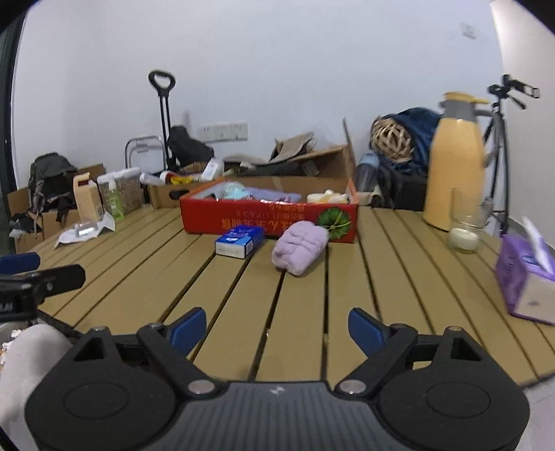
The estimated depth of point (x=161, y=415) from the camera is 4.3 cm.
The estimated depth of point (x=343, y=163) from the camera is 77.1 cm.
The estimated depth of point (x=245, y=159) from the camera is 80.8 cm.
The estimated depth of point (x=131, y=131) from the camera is 120.2 cm.
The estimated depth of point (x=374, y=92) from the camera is 95.6 cm.
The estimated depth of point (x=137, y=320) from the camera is 25.9 cm.
